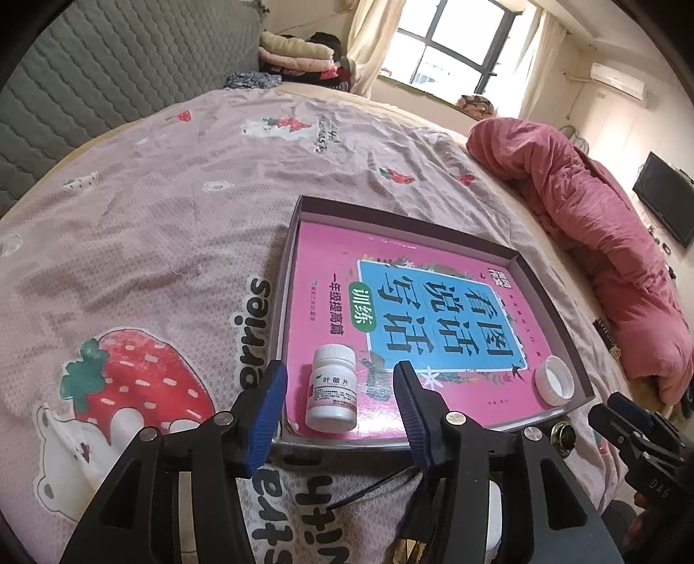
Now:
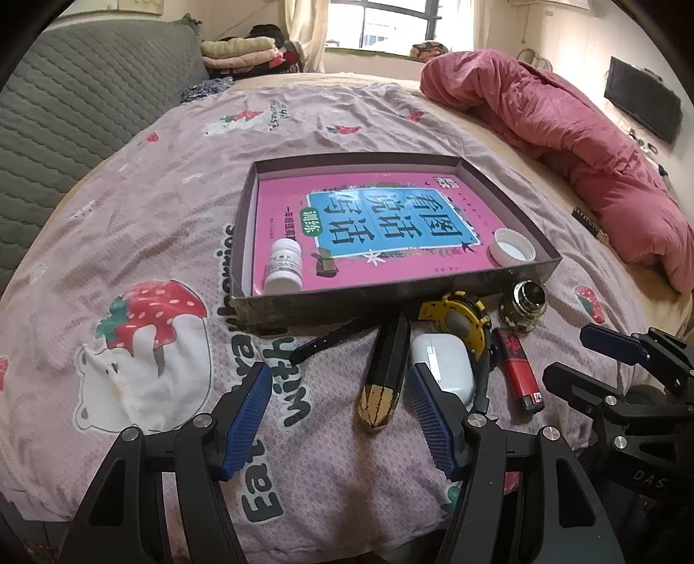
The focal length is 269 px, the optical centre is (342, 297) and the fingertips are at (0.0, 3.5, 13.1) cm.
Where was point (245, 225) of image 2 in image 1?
[282, 293]
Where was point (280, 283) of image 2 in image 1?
[331, 422]
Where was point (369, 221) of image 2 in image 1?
[428, 323]
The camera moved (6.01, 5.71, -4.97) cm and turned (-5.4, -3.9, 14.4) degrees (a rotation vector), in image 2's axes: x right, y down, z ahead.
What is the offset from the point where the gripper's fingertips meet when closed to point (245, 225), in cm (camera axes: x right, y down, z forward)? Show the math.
In image 1: (282, 293)
Lens distortion: too large to triangulate
Depth ≈ 23.0 cm
Right of the camera ≈ -8.9 cm
Down from the camera ≈ -6.7 cm
Offset = (right, down, depth) - fingertips = (-8.9, -6.7, 23.0) - (0.0, 3.5, 13.1) = (-8.9, -10.2, 9.9) cm
Between the fingers? no
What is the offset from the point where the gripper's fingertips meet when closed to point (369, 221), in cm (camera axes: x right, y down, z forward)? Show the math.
In image 1: (428, 323)
Lens distortion: small
With the camera's turn undone = (428, 323) rotated by (5.4, 3.9, -14.4) degrees = (449, 273)
Shift in x = 449 - 369 = 80 px
Pixels from centre = 449 - 342 = 107 px
Depth = (focal length * move right - pixels from centre * move ahead) / shift = (269 * 6.01 - 107 * (-4.97)) / 80 = (1616.69 - (-531.79)) / 80 = 2148.48 / 80 = 26.9 cm
Right of the camera ≈ 2.8 cm
Down from the camera ≈ -7.8 cm
Offset = (right, down, depth) - fingertips = (2.8, -7.8, 26.9) - (0.0, 3.5, 13.1) = (2.8, -11.3, 13.8) cm
Between the fingers? no
